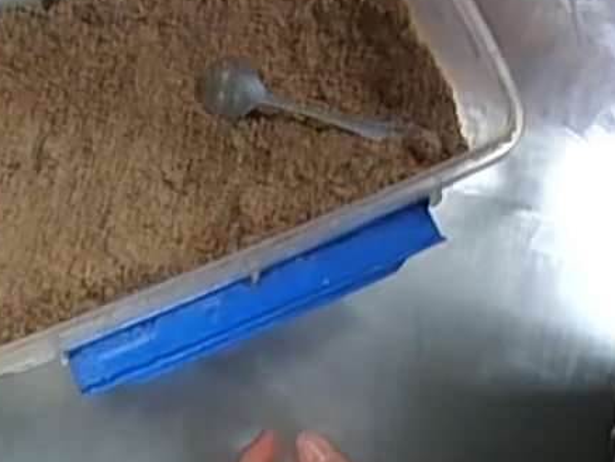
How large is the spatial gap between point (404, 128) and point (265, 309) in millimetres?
124

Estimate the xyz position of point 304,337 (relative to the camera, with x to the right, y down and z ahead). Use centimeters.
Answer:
(-0.3, 5.7, 50.1)

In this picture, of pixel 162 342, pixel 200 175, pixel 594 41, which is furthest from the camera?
pixel 594 41

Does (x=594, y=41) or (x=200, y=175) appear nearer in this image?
(x=200, y=175)

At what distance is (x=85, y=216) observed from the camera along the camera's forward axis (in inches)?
17.65

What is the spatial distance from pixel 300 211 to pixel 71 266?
0.12 metres

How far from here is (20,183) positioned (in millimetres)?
458

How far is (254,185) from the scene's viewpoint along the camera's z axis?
0.47 m

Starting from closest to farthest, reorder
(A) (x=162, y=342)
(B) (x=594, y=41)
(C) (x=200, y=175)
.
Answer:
(A) (x=162, y=342) → (C) (x=200, y=175) → (B) (x=594, y=41)

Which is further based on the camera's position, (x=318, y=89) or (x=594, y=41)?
(x=594, y=41)

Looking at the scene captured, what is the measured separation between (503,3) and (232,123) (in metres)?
0.19

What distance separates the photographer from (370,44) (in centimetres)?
51.2

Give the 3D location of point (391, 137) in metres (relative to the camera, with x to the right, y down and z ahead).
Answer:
(0.043, -0.049, 0.485)

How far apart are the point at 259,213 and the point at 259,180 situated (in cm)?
2.9

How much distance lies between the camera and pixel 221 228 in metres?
0.46

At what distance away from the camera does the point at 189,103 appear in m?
0.50

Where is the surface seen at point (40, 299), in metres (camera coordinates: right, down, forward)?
(-0.129, 0.033, 0.434)

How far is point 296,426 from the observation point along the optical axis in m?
0.50

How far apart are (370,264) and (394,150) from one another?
0.07 m

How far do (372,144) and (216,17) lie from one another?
0.11 metres

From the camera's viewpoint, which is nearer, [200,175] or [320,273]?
[320,273]

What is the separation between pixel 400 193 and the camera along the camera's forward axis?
0.44 m

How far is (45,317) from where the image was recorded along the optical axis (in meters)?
0.43
